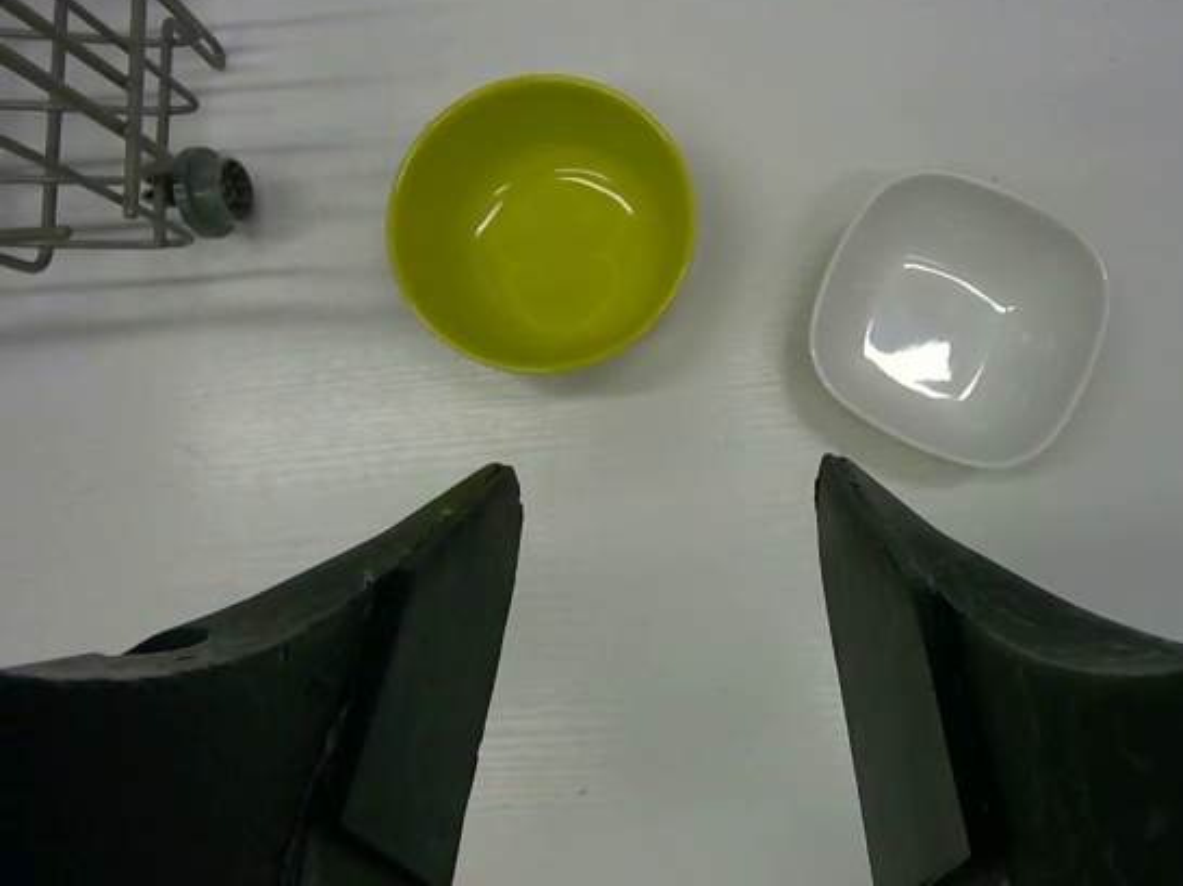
<question>How wide is the white bowl at (960, 313) from the gripper's point of view?</question>
<answer>10.6 cm</answer>
<question>To pick up the small grey wheel at (209, 183), how wide is it across?</question>
<answer>3.1 cm</answer>
<question>Estimate the distance from the camera to the small grey wheel at (209, 183).</question>
<answer>32.5 cm</answer>
<question>how far is the white bowl at (960, 313) from the small grey wheel at (209, 183) in real life</question>
<answer>30.0 cm</answer>
<question>From the camera, how far is the lime green bowl at (542, 204)?</question>
<answer>35.4 cm</answer>
